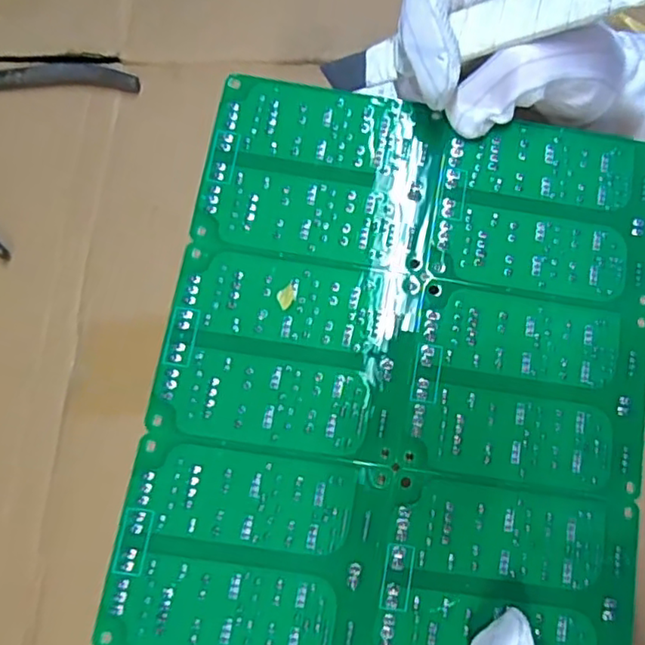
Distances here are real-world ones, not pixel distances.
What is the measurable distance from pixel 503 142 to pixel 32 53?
33.2 cm

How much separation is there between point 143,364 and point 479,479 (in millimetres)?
215

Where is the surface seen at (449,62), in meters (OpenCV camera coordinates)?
(0.046, -0.092, 0.209)

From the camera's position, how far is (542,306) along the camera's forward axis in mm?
215

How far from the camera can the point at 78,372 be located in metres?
0.366

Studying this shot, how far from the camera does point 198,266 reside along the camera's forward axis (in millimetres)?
234

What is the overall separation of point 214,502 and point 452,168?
0.150 m

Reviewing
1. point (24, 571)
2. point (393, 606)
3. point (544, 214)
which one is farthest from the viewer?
point (24, 571)

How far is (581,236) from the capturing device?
0.219 meters

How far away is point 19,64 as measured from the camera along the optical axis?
1.382 feet

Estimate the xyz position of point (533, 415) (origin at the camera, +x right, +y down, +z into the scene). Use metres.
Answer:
(0.078, 0.034, 0.208)

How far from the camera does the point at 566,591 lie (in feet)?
0.639

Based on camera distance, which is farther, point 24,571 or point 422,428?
point 24,571

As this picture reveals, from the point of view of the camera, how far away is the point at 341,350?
22.1 cm

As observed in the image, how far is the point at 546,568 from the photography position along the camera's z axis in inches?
7.76

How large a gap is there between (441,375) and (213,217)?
10.4cm

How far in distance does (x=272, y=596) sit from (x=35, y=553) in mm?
196

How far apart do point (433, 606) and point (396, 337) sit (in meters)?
0.093

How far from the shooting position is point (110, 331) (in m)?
0.364

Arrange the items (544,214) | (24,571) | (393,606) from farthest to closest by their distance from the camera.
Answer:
(24,571) → (544,214) → (393,606)

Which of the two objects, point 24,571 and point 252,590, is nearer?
point 252,590

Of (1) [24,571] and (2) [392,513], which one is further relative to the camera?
(1) [24,571]

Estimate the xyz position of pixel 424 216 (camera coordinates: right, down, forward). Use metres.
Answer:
(0.040, -0.040, 0.226)
